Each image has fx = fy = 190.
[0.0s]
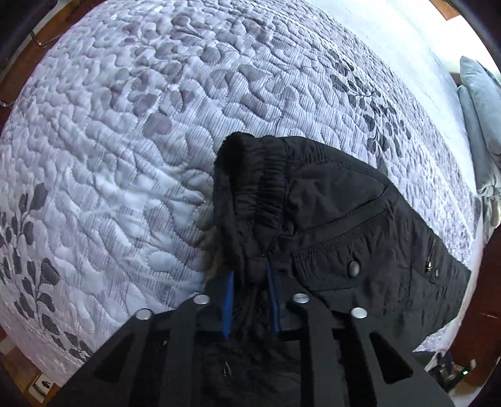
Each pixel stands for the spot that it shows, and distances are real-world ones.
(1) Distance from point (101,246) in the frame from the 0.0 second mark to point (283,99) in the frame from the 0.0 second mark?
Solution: 26.1cm
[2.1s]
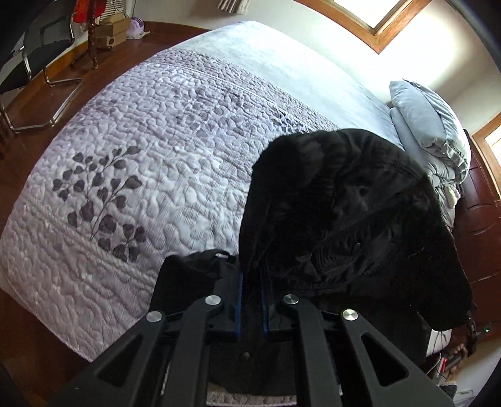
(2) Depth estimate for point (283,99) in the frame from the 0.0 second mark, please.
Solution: 20.3cm
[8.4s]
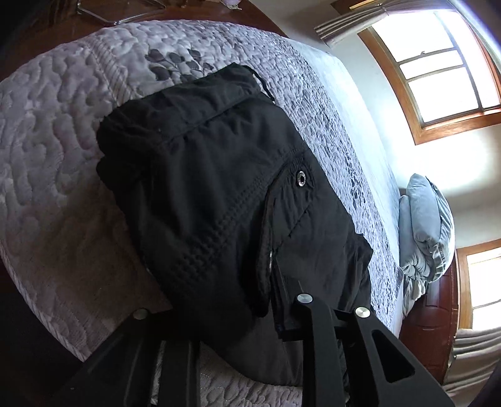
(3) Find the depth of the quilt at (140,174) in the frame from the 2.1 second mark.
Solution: 25.5cm
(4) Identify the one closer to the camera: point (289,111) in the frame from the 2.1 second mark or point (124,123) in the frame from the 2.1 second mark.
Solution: point (124,123) in the frame from the 2.1 second mark
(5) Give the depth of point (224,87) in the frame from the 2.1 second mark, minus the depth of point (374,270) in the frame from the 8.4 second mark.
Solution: -7.9cm
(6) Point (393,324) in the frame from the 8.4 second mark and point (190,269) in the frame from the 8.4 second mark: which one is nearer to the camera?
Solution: point (190,269) in the frame from the 8.4 second mark
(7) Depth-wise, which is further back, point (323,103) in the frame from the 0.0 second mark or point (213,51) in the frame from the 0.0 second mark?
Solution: point (323,103) in the frame from the 0.0 second mark
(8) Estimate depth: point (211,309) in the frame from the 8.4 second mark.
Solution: 8.6cm
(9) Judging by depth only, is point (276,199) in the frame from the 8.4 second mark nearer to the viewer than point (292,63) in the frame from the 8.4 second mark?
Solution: yep
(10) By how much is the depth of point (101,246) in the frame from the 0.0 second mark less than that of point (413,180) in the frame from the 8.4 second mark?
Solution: 101.5cm
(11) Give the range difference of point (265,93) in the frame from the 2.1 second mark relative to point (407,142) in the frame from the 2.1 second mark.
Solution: -34.6cm
